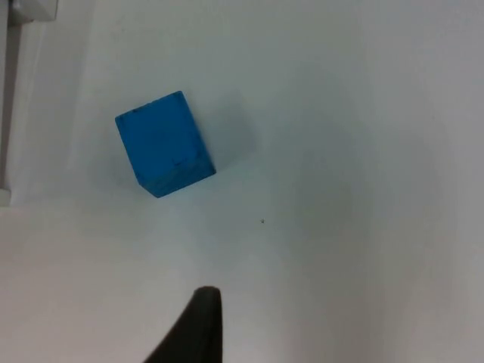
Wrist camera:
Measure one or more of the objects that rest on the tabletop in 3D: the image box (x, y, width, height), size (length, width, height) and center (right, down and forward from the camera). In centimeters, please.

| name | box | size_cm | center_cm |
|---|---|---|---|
| blue cube | [116, 92, 100, 105] | [5.2, 4.8, 5.0] | [-5.1, -2.2, 32.8] |

